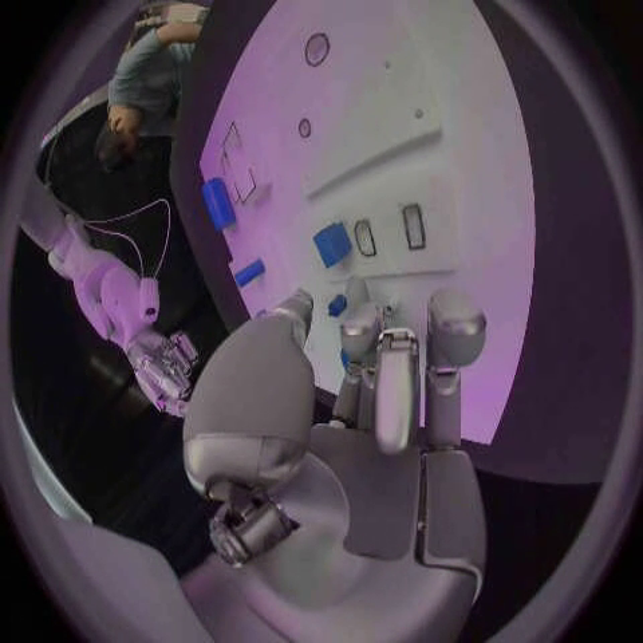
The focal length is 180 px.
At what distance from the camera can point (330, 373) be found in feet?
0.86

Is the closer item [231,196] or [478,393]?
[478,393]

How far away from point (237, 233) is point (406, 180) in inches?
9.52

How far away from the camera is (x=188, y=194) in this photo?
32.4 cm

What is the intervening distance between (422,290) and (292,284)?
147mm

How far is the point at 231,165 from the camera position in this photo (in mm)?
172

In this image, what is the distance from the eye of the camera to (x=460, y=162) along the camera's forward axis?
7.2 centimetres

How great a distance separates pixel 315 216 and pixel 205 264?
430 mm

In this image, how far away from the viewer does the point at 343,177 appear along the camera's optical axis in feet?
0.39

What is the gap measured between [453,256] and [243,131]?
0.22 metres

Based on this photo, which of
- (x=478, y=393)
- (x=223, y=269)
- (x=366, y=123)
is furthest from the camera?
(x=223, y=269)

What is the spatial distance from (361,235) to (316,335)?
13.4 centimetres

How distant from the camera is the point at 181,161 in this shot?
280 millimetres

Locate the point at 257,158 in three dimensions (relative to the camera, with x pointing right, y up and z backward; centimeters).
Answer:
(-6.8, 13.3, -15.1)

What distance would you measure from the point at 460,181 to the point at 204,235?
46.5 cm

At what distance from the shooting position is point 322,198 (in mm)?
140

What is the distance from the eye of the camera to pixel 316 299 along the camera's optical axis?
20.4 centimetres

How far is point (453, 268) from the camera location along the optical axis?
98 millimetres

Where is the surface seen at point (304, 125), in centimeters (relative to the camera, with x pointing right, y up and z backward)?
(-1.5, 12.2, -10.9)

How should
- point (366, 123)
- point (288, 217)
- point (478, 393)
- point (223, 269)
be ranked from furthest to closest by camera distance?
1. point (223, 269)
2. point (288, 217)
3. point (478, 393)
4. point (366, 123)

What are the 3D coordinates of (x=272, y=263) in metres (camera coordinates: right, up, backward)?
(-0.066, 0.059, -0.222)
